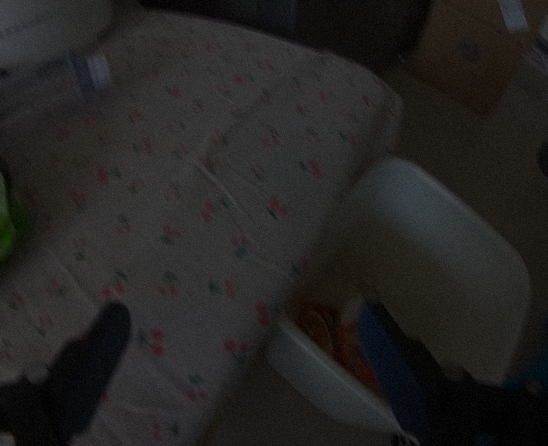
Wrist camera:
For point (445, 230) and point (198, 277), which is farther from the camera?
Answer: point (445, 230)
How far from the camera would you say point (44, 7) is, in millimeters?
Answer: 208
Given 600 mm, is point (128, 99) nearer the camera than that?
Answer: yes
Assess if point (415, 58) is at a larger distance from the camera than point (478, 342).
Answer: yes
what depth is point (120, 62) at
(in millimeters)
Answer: 287
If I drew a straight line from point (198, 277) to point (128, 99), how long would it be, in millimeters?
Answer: 184
